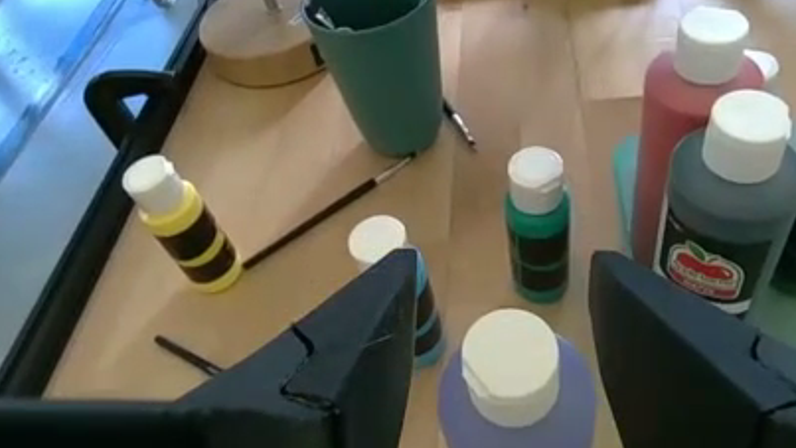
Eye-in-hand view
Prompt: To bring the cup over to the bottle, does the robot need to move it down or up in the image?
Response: Down

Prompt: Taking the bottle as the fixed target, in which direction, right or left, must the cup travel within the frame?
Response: Right

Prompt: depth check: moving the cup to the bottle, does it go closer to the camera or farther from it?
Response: Closer

